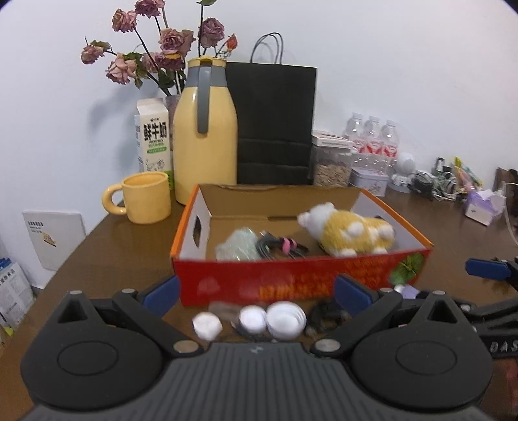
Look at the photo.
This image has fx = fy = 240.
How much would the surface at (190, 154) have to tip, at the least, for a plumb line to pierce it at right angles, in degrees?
90

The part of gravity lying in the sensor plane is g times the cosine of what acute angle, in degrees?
25

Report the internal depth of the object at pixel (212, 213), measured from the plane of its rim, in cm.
7.1

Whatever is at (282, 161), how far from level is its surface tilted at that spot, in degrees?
87

